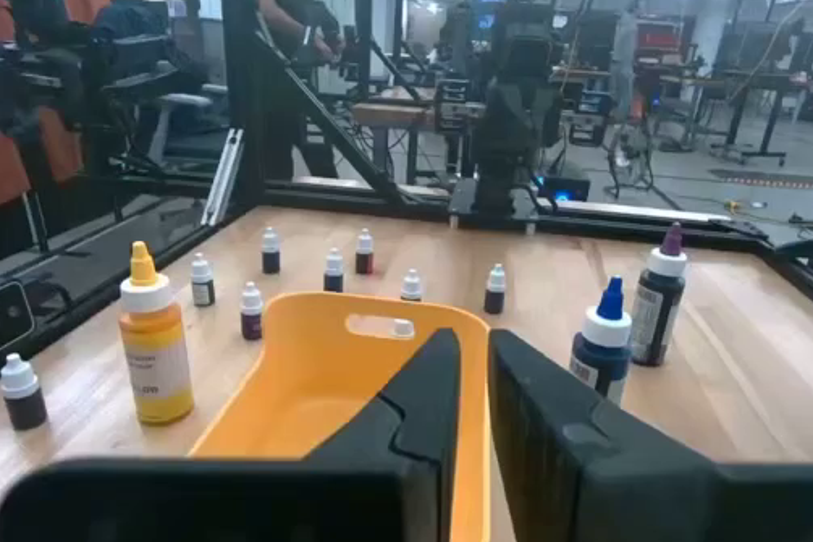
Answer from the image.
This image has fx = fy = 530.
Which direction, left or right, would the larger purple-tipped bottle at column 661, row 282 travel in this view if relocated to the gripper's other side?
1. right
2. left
2. left
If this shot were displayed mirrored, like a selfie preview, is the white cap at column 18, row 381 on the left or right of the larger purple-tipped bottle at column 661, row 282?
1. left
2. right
2. right
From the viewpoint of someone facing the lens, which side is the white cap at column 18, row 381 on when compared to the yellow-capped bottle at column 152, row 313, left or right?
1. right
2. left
1. right
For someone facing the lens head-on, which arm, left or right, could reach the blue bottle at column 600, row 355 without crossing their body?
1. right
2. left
2. left
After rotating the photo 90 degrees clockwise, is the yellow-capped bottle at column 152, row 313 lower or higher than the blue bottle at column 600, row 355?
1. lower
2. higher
2. higher
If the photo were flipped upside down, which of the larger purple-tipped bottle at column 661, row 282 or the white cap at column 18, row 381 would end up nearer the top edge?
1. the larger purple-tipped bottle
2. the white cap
2. the white cap
